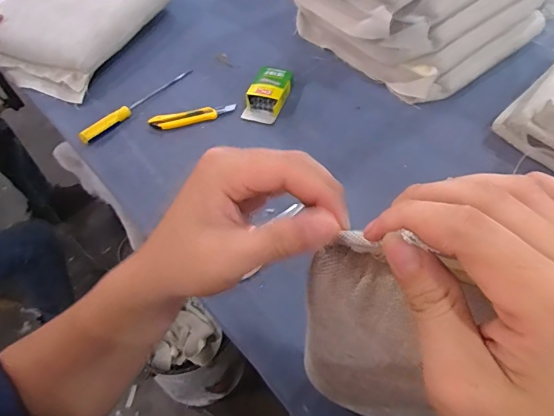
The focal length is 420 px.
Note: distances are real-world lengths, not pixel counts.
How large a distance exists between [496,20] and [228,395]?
126.9cm

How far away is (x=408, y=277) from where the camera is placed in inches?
7.30

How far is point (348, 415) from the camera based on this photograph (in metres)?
0.536

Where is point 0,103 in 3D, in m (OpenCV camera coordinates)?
(-0.763, -0.288, 1.165)

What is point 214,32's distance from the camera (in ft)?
3.643

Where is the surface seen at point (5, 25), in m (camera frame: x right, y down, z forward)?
(-0.699, -0.470, 1.086)

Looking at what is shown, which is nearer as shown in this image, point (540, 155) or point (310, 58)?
point (540, 155)

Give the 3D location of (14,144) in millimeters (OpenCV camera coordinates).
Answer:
(-855, -206, 1379)

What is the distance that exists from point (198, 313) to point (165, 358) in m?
0.137

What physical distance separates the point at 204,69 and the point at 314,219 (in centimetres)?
90.0

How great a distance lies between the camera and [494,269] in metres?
0.159

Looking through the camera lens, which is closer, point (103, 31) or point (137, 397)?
point (103, 31)

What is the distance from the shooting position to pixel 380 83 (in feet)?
3.237

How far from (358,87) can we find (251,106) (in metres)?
0.257

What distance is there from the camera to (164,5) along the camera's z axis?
3.710ft

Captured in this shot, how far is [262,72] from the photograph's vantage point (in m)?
0.970

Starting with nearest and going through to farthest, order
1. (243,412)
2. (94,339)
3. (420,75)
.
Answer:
(94,339)
(420,75)
(243,412)

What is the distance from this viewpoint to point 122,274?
0.303 m

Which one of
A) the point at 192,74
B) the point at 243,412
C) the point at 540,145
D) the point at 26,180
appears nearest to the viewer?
the point at 540,145

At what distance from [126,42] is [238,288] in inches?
28.47

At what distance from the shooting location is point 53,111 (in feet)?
3.182

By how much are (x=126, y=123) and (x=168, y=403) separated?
35.65 inches
